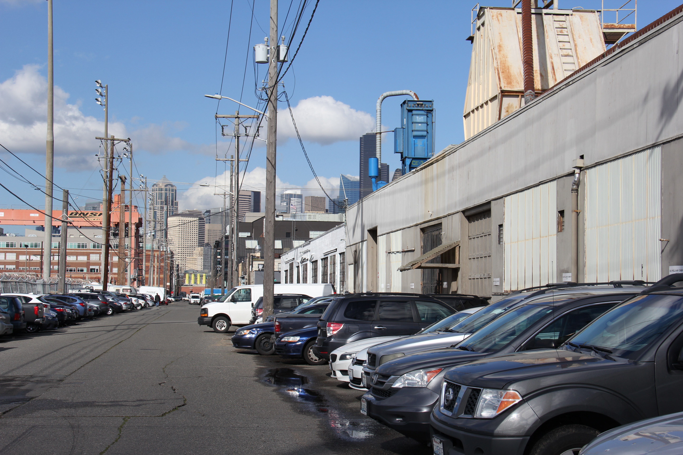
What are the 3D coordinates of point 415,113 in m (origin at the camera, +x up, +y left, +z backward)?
(5.59, -3.63, -30.75)

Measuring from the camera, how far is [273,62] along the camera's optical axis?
71.7ft

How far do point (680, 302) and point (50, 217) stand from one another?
34863 mm

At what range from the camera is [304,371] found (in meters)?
13.9

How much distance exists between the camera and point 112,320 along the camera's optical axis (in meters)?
36.8

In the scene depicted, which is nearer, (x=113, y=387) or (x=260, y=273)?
(x=113, y=387)

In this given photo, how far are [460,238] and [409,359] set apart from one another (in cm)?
1409

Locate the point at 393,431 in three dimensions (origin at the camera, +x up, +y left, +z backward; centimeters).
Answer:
(-254, -65, -782)

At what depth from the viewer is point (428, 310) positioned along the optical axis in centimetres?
1206

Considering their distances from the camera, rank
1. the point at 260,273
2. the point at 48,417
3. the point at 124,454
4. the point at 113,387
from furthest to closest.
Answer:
the point at 260,273 → the point at 113,387 → the point at 48,417 → the point at 124,454

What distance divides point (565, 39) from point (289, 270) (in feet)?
144

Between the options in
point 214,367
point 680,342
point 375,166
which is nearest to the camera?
point 680,342

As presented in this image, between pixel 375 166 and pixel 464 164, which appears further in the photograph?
pixel 375 166

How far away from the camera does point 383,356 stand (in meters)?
8.14

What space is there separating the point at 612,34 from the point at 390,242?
12.5 m

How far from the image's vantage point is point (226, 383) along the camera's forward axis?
11633 mm

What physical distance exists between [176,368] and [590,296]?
9.59 metres

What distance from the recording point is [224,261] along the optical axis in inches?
3113

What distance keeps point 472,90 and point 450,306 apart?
46.4 feet

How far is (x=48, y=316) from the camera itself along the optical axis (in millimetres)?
26031

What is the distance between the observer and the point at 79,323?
34.1m

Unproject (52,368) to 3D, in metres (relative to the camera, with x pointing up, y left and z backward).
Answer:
(-3.02, 6.19, -13.46)

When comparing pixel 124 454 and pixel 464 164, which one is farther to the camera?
pixel 464 164
